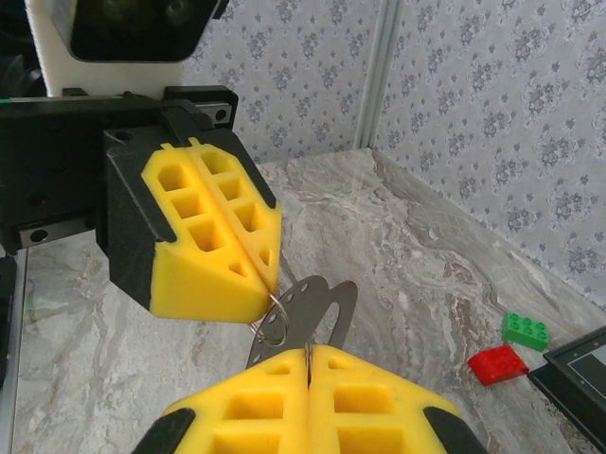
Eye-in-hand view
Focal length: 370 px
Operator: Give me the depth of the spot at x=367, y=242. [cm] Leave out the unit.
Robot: 61.0
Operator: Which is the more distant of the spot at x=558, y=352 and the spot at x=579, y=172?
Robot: spot at x=579, y=172
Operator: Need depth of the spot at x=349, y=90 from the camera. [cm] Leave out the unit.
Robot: 86.7
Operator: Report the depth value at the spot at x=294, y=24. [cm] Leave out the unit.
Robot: 72.0
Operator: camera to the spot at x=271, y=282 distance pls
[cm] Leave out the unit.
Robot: 12.2
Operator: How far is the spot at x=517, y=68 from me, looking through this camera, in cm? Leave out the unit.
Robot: 59.8
